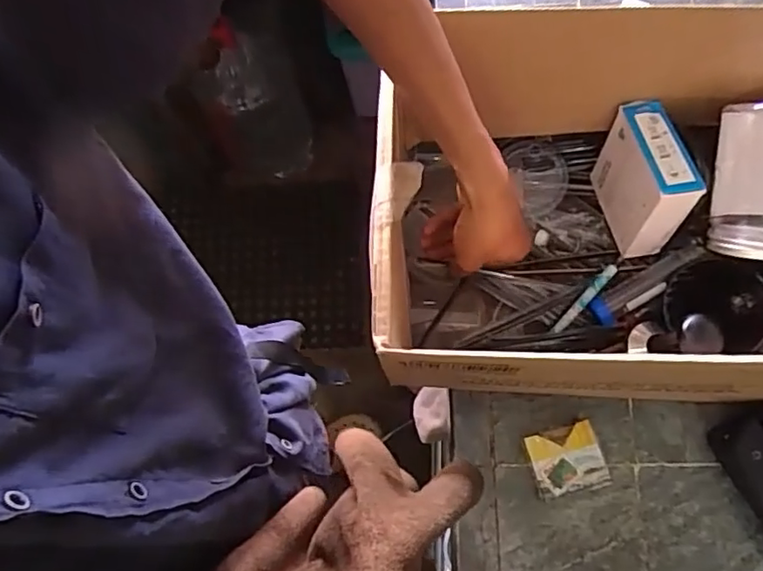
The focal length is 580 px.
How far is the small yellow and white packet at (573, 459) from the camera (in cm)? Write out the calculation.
Edge pixels: (533, 472), (601, 450)
Real size across the line of sight: about 7.5 cm
Apparent size = sqrt((601 - 533)^2 + (472 - 450)^2) = 71 px
Distance = focal length * real size / apparent size = 580 * 7.5 / 71 = 61.3 cm
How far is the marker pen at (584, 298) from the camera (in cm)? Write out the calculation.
Edge pixels: (615, 264), (554, 333)
Real size across the line of sight: about 9.4 cm
Apparent size = sqrt((615 - 554)^2 + (333 - 264)^2) = 92 px
Distance = focal length * real size / apparent size = 580 * 9.4 / 92 = 59.3 cm
